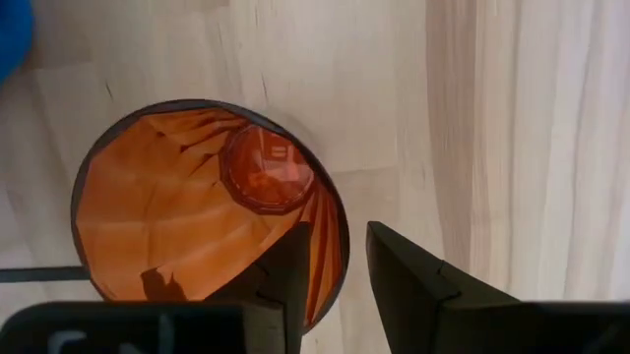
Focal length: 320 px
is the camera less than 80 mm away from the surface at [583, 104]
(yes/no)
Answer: no
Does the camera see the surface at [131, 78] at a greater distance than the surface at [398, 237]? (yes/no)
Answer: yes
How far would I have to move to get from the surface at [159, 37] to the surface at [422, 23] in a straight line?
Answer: ~158 mm
